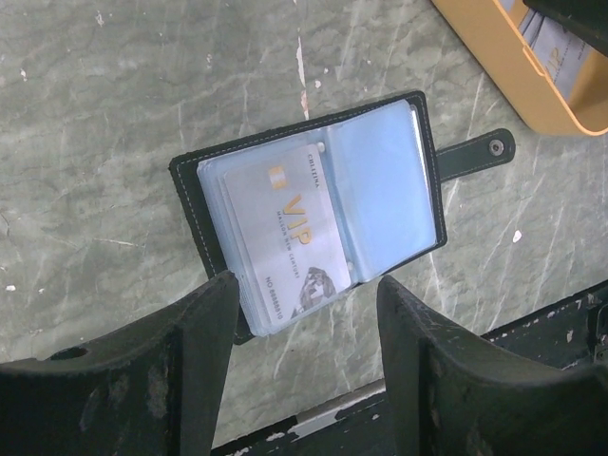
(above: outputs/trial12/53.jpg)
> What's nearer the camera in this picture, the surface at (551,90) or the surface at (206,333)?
surface at (206,333)
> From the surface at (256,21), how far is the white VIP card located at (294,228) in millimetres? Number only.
106
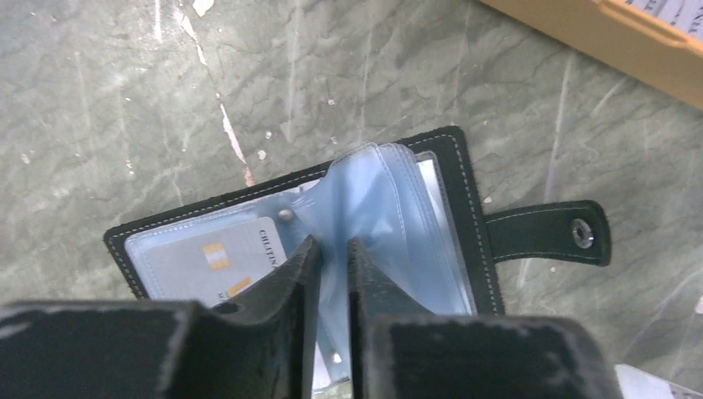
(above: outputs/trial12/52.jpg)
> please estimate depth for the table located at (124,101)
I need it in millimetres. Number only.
147
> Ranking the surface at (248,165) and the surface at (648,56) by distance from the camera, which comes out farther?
surface at (248,165)
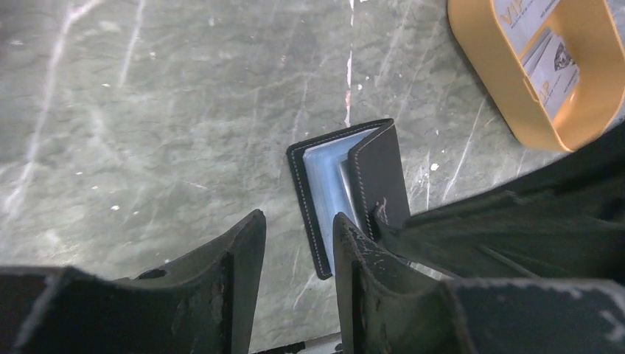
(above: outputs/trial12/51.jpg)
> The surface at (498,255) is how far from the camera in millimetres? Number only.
129
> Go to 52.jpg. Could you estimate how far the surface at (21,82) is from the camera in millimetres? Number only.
147
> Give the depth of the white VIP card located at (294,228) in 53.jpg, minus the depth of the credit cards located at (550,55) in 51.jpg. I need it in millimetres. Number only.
-65
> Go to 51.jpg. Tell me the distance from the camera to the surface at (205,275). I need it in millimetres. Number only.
74
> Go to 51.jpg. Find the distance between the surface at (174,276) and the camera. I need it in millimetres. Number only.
72
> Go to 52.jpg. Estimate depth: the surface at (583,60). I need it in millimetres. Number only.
132
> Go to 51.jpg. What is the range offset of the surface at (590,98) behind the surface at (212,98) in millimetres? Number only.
103
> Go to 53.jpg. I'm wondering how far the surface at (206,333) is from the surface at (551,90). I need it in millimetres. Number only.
251
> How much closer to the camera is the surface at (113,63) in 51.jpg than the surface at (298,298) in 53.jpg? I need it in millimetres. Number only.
53
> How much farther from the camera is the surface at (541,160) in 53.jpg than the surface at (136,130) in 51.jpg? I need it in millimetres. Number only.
133
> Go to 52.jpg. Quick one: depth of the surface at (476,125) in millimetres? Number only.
141
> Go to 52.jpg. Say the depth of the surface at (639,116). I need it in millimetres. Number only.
136
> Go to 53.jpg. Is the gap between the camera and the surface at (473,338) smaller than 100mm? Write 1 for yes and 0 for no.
1
